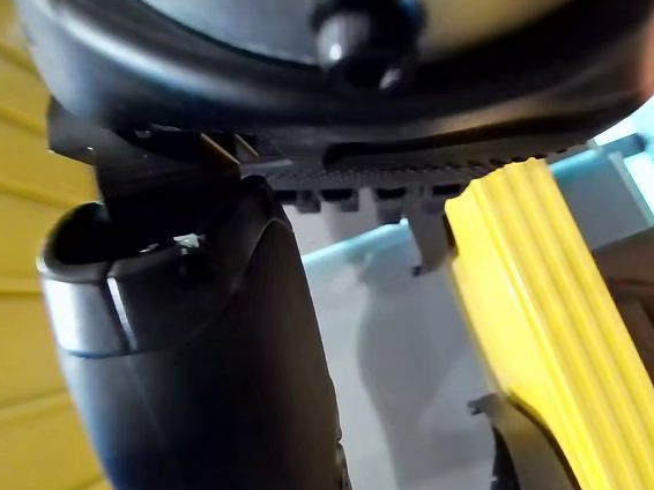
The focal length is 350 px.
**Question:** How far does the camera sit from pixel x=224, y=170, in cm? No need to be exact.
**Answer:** Approximately 8 centimeters.

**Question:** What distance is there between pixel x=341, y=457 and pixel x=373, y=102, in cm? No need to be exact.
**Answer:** Best guess: 9 centimeters.

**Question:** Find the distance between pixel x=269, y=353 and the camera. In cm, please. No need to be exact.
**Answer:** 7 centimeters.

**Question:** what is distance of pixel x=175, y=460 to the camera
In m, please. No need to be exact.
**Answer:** It's about 0.06 meters away.

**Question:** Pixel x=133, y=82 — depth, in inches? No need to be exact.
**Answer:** Looks like 2 inches.

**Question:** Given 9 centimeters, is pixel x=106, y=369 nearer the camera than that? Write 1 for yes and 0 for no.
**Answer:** 1

